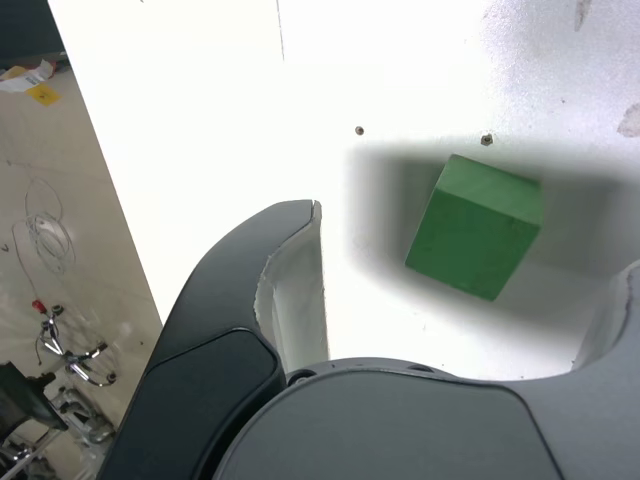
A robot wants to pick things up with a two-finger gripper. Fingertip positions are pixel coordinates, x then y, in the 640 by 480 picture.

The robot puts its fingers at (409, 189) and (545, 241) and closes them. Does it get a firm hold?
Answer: Yes

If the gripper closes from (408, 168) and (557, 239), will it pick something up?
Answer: Yes

